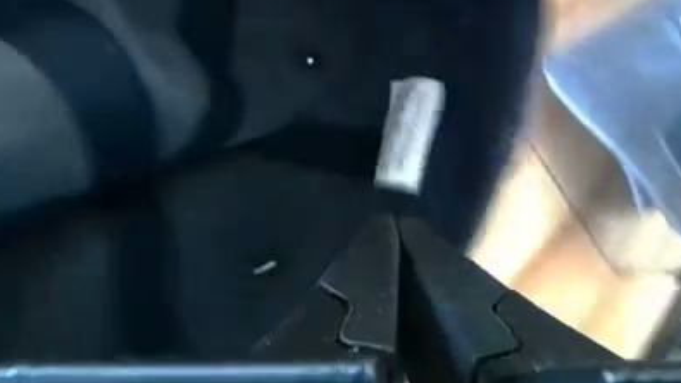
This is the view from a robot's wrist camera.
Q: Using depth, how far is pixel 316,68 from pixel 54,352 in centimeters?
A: 14.6 cm.
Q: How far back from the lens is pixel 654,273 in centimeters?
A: 35.1 cm.
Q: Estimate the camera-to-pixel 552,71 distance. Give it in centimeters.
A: 30.5 cm.
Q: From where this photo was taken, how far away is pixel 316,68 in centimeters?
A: 24.3 cm.
